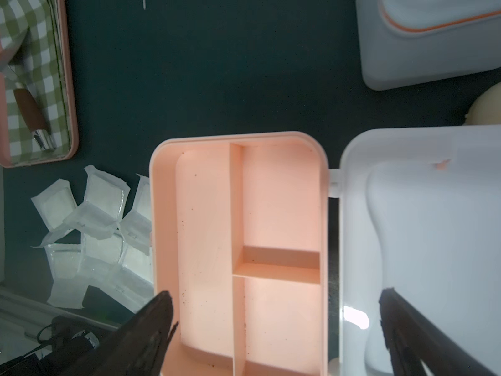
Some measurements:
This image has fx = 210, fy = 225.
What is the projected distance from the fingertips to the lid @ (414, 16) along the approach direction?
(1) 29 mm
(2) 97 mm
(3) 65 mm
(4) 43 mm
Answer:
(2) 97 mm
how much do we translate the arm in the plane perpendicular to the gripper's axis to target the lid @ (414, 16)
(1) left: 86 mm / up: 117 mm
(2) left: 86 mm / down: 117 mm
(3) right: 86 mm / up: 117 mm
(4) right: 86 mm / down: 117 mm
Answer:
(3) right: 86 mm / up: 117 mm
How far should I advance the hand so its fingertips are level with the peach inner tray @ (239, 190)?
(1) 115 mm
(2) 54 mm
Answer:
(1) 115 mm
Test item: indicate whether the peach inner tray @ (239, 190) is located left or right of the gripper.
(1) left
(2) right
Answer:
(1) left
